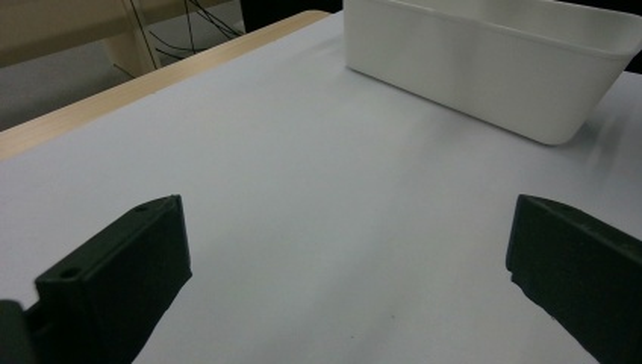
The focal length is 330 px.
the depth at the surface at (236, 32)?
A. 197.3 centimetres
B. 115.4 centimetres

A. 197.3 centimetres

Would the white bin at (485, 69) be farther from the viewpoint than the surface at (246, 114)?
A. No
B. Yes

A. No

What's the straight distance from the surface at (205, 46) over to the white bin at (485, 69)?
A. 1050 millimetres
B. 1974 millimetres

B. 1974 millimetres

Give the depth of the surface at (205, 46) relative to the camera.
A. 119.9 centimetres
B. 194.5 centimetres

B. 194.5 centimetres

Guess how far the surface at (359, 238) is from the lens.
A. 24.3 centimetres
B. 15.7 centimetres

A. 24.3 centimetres

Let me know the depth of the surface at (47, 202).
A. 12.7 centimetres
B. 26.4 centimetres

B. 26.4 centimetres

